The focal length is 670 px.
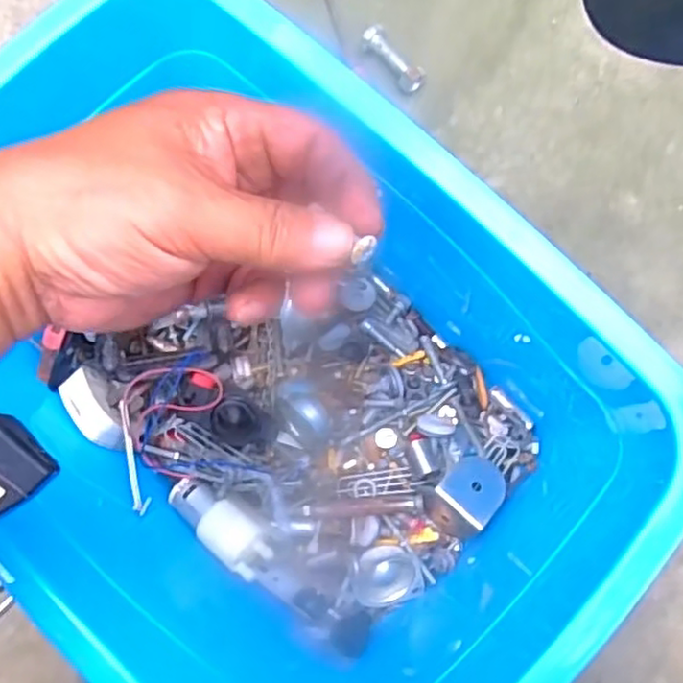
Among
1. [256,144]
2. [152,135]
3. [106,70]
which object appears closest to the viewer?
[152,135]

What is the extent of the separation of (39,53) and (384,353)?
28.9 cm

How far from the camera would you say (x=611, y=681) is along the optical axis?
47.3cm

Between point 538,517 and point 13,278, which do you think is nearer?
point 13,278

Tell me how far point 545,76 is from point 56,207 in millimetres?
457

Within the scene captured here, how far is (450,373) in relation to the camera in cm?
49.3

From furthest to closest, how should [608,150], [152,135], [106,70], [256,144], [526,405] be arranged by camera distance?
[608,150]
[526,405]
[106,70]
[256,144]
[152,135]

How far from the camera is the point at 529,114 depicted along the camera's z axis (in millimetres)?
538

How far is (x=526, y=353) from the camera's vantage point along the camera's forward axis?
19.37 inches

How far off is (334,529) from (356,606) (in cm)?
5.8

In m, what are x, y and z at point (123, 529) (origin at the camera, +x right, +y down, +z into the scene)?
(-0.145, 0.125, 0.445)

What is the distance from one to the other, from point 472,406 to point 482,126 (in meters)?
0.23

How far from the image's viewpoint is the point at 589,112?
53.3 cm

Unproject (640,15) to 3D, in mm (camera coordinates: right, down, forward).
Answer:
(141, -154, 316)

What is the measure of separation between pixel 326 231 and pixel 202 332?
0.895 feet

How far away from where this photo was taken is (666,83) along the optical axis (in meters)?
0.53

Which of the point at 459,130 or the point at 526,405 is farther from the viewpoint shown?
the point at 459,130

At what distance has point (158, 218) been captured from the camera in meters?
0.21

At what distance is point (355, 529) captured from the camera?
18.51 inches

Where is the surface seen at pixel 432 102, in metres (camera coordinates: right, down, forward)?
(0.073, -0.193, 0.539)

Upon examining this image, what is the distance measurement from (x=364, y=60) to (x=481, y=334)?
244 millimetres

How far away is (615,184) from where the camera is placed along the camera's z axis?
516 mm

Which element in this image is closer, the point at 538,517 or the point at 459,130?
the point at 538,517
